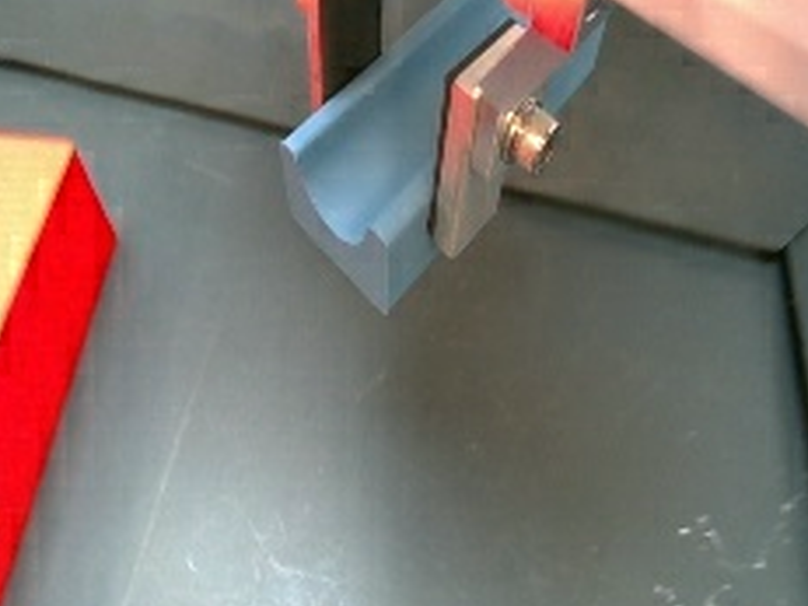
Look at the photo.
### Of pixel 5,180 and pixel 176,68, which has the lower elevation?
It's pixel 176,68.

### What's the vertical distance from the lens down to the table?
The camera is at 21.3 centimeters.

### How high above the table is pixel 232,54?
Its height is 2.4 centimeters.

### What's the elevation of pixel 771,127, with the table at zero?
Its height is 4.0 centimeters.

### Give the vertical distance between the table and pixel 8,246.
It's 4.9 centimeters up.

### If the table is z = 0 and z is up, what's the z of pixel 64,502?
Its height is 0.0 centimeters.

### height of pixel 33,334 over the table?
It's 3.2 centimeters up.

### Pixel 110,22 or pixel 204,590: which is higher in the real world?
Pixel 110,22 is higher.

